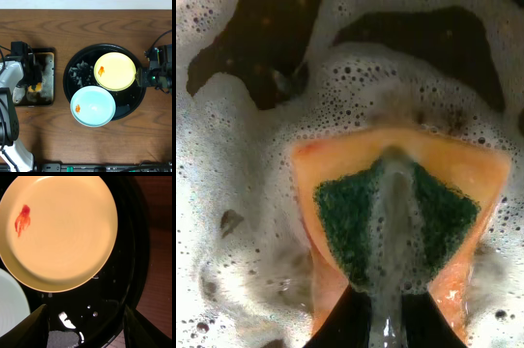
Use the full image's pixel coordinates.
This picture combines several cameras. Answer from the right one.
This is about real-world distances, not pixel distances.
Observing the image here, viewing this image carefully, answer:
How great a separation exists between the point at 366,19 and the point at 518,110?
4.8cm

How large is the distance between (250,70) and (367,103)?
32mm

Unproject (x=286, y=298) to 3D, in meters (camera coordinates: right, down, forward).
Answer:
(-0.019, 0.039, 0.100)

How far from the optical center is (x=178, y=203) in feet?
0.307

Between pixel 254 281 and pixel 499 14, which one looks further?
pixel 254 281

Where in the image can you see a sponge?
(470,179)

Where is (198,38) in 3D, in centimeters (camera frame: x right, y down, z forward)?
(-3.8, -3.4, 8.3)

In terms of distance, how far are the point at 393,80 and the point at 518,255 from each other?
0.065 m

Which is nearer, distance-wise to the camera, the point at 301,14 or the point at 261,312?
the point at 301,14

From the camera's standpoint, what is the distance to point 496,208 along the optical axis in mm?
89

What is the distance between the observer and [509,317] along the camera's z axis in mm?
97

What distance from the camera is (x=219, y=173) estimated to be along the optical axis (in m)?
0.092

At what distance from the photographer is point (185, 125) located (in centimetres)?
8.9

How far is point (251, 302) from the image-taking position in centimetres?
10.1

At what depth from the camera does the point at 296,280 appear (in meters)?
0.098

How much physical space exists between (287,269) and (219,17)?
0.071 meters

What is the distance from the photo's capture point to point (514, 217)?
89mm

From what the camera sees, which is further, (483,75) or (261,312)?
(261,312)
